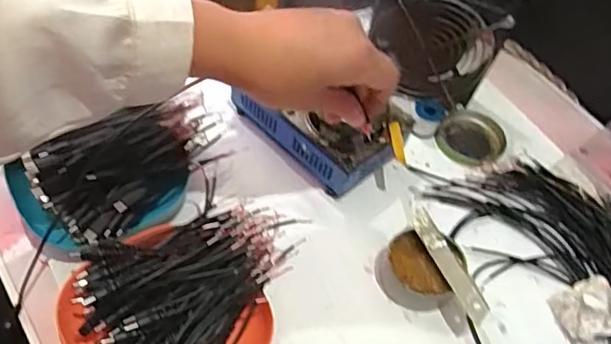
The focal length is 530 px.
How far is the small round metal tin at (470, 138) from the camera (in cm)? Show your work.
Opposite edges: (434, 139), (506, 139)
True span: about 7.3 cm
Apparent span = 506 - 434 = 72 px
Depth = focal length * true span / apparent span = 530 * 7.3 / 72 = 53.7 cm
